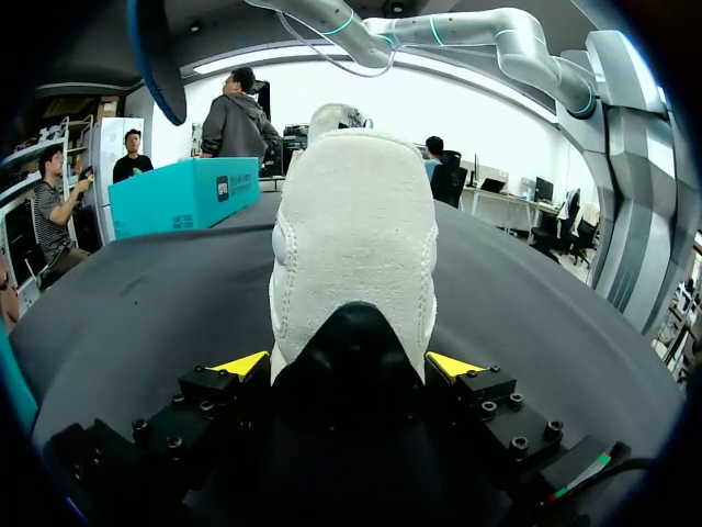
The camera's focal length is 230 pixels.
From the lens, the spot at pixel (417, 307) is about 7.3 cm away.
Looking through the camera, the spot at pixel (177, 221) is about 34.5 cm away.
Relative to the camera, the spot at pixel (421, 455) sits at a depth of 7.6 cm.
